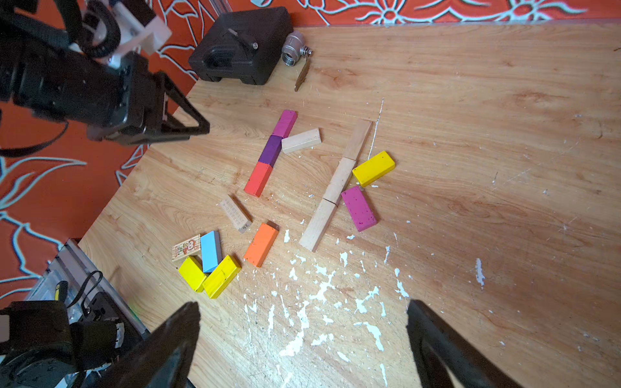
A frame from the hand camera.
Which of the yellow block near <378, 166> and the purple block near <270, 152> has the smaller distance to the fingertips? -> yellow block
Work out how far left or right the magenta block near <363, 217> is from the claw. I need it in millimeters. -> right by 84
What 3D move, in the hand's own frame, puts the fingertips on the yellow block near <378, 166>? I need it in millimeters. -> right by 114 / down by 34 / forward by 257
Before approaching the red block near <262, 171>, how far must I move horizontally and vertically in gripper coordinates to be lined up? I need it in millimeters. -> left by 82 / down by 68
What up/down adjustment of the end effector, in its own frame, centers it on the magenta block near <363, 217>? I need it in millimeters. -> down by 86
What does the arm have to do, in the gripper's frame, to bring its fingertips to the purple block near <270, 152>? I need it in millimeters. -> left by 68 / down by 41 / forward by 344
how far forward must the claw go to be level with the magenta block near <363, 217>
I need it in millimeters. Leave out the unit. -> 202
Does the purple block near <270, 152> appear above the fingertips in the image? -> yes
